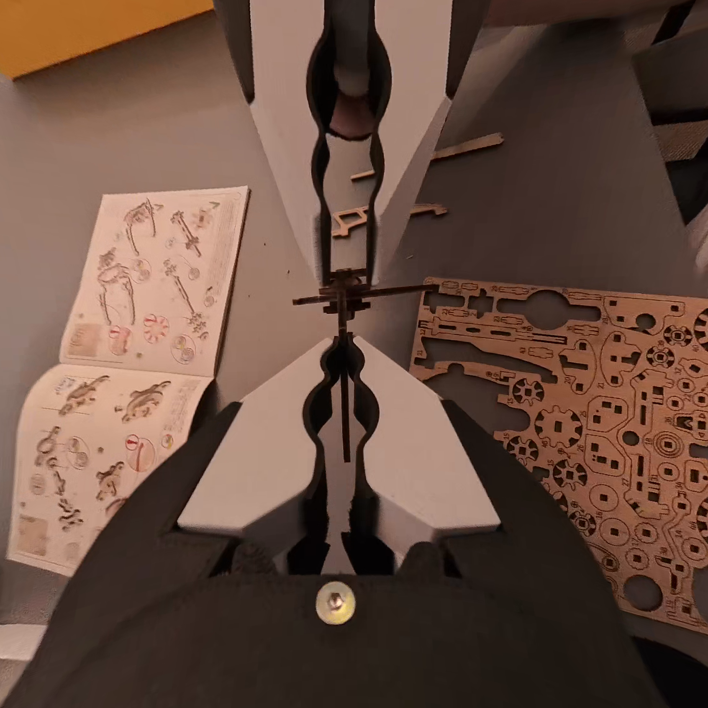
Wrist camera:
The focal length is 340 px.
When you look at this photo, can you tell me which of the two, the spot at pixel (21,367) or the spot at pixel (640,2), is positioned farther away from the camera that took it? -> the spot at pixel (21,367)
From this vantage point, how far off is the spot at pixel (60,268)? -> 29.2cm
Given 4cm, is the spot at pixel (255,465) nearer the camera than that? Return a boolean. -> false
Is the spot at pixel (508,78) or is the spot at pixel (195,475) the farther one from the camera? -> the spot at pixel (508,78)
Taking depth into account, what's the distance between the spot at pixel (21,367) and the spot at pixel (195,475)? -> 31.5cm
How long would a straight line from the spot at pixel (255,465) to the spot at pixel (640,2) be? -> 34.7cm
Next, the distance between the spot at pixel (60,268) and the spot at pixel (508,78). -> 38.6cm
